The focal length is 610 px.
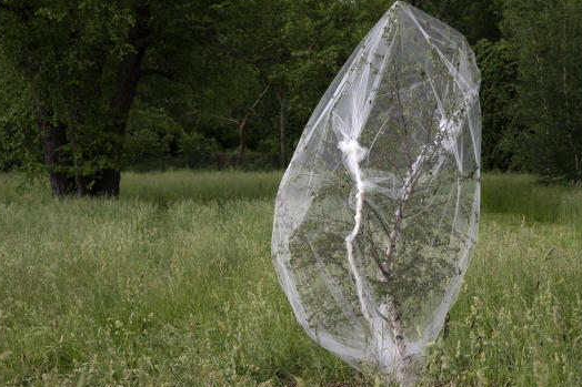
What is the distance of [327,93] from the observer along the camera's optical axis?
12.8 feet

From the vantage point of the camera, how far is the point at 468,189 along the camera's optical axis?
3.42 meters

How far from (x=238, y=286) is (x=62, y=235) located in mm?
3308

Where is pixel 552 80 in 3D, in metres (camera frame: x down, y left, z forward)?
(-3.08, -7.10, 15.86)

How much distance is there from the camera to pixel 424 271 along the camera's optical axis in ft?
11.1

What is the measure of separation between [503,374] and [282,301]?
213 cm

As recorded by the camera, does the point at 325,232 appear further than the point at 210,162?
No

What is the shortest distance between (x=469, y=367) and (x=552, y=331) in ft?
1.98

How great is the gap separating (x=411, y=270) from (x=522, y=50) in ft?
50.8

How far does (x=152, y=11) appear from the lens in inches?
532

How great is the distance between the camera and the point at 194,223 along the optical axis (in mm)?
9002

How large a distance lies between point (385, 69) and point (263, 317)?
1.99 meters

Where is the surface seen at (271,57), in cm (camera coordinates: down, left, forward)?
(-345, 46, 1561)

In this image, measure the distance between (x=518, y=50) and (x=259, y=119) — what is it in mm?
19039

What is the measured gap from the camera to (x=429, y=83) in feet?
11.4

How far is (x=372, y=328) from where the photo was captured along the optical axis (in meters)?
3.47

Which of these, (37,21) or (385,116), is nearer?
(385,116)

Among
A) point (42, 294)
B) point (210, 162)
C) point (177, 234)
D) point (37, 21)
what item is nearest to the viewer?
point (42, 294)

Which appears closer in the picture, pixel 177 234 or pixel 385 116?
pixel 385 116

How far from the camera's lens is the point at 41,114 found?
13.1 metres

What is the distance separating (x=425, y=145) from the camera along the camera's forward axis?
134 inches

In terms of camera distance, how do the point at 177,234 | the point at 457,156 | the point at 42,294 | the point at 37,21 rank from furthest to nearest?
the point at 37,21 → the point at 177,234 → the point at 42,294 → the point at 457,156

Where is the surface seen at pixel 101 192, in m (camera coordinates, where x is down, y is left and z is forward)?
(-0.01, 3.99, 13.53)
